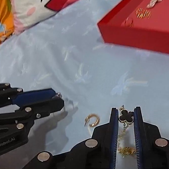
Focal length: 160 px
Relative to the camera, the black clover charm at x=126, y=116 sits at a depth of 4.9 inches.
The black clover charm at x=126, y=116 and the point at x=91, y=121 are 3.2 inches apart.
The range from the camera to the point at x=65, y=62 is 12.2 inches.
Seen from the camera, of the point at x=157, y=32 and the point at x=23, y=15 the further one is the point at x=23, y=15.
The point at x=1, y=45 appears at a camera distance of 23.2 inches.
The picture puts the point at x=28, y=49 at a depth of 16.7 inches.
The point at x=48, y=142 and the point at x=23, y=15 are 20.8 inches apart.
The point at x=48, y=142 appears at a camera distance of 7.8 inches.
